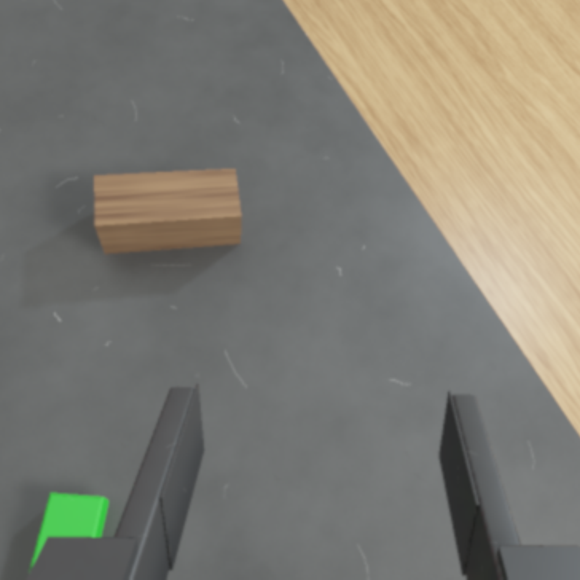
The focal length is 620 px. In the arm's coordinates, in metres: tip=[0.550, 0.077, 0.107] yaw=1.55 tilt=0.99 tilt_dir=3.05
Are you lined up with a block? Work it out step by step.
Block: pixel (72, 518)
Where the gripper would land if lowered straight down: (281, 507)
Offset right in the picture: about -0.096 m
Offset up in the picture: about -0.010 m
Picture right, in the arm's axes = (cos(yaw), sin(yaw)) = (cos(1.55), sin(1.55)) = (0.021, 1.000)
Picture up, in the arm's axes = (-sin(yaw), cos(yaw)) = (-1.000, 0.021)
Move = offset right * picture right + offset up * picture up = -0.096 * (0.021, 1.000) + (-0.010) * (-1.000, 0.021) = (0.008, -0.096) m
Goal = tip + move = (0.550, 0.077) + (0.008, -0.096) = (0.558, -0.019) m
Length of the move = sqrt(0.008^2 + (-0.096)^2) = 0.096 m
Lined up (within 0.02 m)? 0.096 >= 0.02, so no
